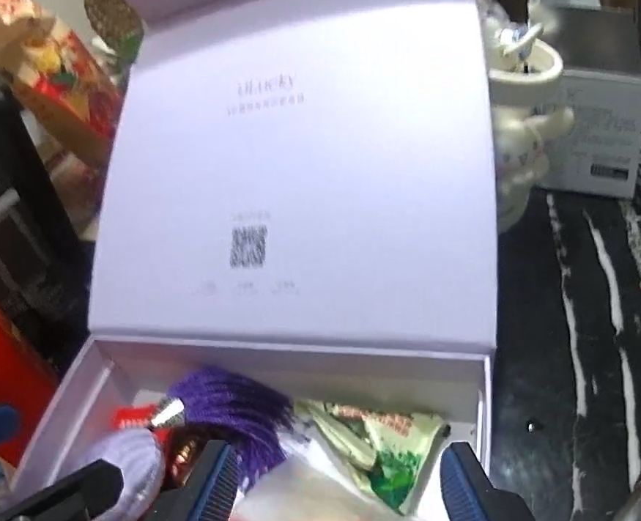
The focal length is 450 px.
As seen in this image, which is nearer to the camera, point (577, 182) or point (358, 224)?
point (358, 224)

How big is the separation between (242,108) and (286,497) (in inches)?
7.70

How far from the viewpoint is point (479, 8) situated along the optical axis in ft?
0.65

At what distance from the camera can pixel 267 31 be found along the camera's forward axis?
0.24 m

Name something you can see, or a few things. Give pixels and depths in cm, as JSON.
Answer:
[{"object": "green packet", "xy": [384, 446], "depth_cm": 18.1}]

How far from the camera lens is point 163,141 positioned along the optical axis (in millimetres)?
247

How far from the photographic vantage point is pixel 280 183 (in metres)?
0.21

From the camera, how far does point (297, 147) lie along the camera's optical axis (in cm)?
21.3

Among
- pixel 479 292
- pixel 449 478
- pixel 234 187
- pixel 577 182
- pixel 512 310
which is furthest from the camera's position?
pixel 577 182

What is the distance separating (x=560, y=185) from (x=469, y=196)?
0.656 feet

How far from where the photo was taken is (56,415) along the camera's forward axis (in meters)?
0.21

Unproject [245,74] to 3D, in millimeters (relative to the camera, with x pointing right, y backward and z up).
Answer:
(-42, -236, 105)

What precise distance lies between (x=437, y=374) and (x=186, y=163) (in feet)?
0.55

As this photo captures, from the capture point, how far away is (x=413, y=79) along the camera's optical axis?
19.9cm

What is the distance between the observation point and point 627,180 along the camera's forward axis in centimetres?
29.5

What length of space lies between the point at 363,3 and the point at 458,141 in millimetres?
103

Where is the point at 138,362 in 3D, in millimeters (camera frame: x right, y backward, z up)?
(-107, -244, -57)

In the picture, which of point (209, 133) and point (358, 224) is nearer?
point (358, 224)
